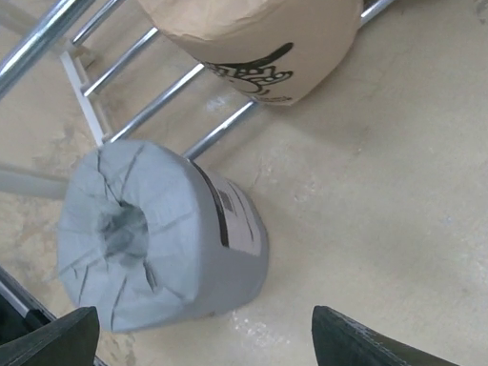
To put the white roll at (x=163, y=238) dead centre, is aiming the camera a bit more to the left the correct fix?
A: yes
B: no
Answer:
A
So that the arms' paths don't cross, which object should the right-hand arm in the image handle, the tan roll at (x=267, y=28) or the white roll at (x=163, y=238)?
A: the tan roll
B: the white roll
Answer:
A
Calling sorted(objects, key=lambda o: o.y) on pixel coordinates with y pointing down, which is last, the tan roll at (x=267, y=28) or the white roll at (x=163, y=238)?
A: the white roll
B: the tan roll
Answer:
A
